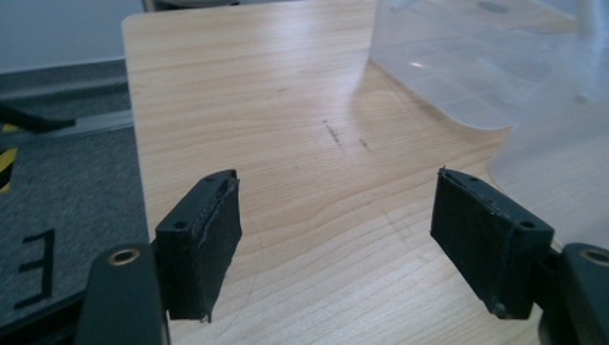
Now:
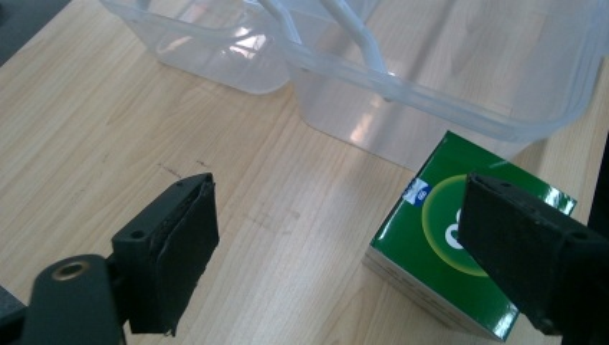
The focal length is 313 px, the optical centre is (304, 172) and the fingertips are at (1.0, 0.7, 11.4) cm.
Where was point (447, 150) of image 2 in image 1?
out of view
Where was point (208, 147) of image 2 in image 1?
[378, 137]
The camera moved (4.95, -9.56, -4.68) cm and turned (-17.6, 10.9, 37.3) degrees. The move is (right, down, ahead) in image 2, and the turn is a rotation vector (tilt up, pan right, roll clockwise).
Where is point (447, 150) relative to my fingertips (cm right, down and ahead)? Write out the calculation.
Same point in image 1: out of view, so can't triangulate
Depth ≈ 18.1 cm
Right of the camera = (x − centre x) × depth / focal length = (447 − 304) × 18.1 / 313 = 8.3 cm
Down from the camera = (y − centre y) × depth / focal length = (150 − 172) × 18.1 / 313 = -1.3 cm
Offset = (right, down, depth) − fingertips = (8.3, -1.3, 18.1) − (1.0, 0.7, 11.4) = (7.3, -2.0, 6.7) cm
Between the fingers? no
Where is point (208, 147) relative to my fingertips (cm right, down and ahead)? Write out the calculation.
Same point in image 1: (378, 137)
Lens distortion: small
Without the rotation = (378, 137) rotated by (17.6, -10.9, -37.3) degrees = (254, 18)
Disparity in y = 18 − 147 = -129 px
Pixels from centre = 18 − 172 = -154 px
Depth = (focal length × move down − pixels from centre × move ahead) / disparity = (313 × (-9.56) − (-154) × (-4.68)) / (-129) = (-2992.28 − 720.72) / (-129) = -3713 / (-129) = 28.8 cm
Right of the camera = (x − centre x) × depth / focal length = (208 − 304) × 28.8 / 313 = -8.8 cm
Down from the camera = (y − centre y) × depth / focal length = (147 − 172) × 28.8 / 313 = -2.3 cm
Offset = (right, down, depth) − fingertips = (-8.8, -2.3, 28.8) − (1.0, 0.7, 11.4) = (-9.8, -3.0, 17.4) cm
Between the fingers? no
